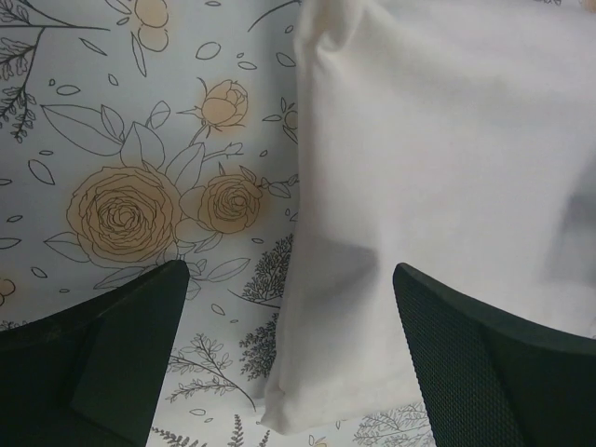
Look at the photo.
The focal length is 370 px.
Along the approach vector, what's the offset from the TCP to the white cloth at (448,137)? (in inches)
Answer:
2.5 inches.
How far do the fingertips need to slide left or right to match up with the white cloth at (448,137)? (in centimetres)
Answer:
7.6 centimetres right.
